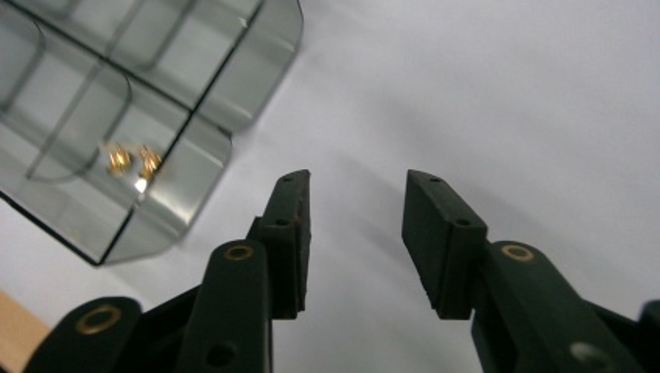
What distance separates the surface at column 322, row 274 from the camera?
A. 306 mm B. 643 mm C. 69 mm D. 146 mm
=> D.
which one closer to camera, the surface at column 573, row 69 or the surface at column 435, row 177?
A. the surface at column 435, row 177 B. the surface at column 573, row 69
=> A.
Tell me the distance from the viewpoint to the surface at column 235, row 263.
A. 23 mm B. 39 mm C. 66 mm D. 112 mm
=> C.
